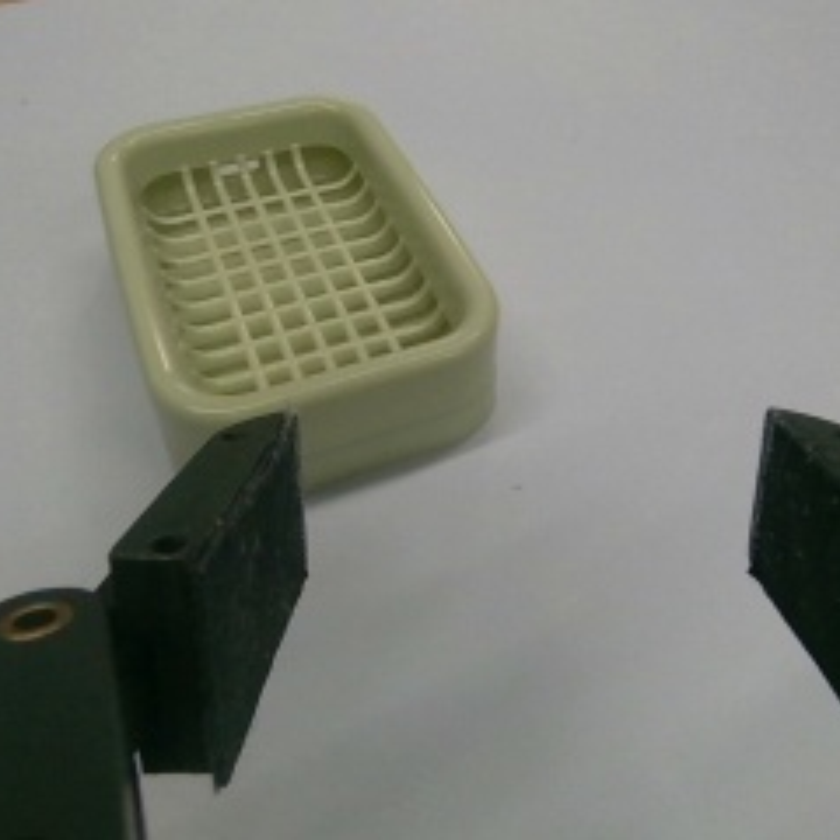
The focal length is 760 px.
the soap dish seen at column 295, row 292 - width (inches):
3.3
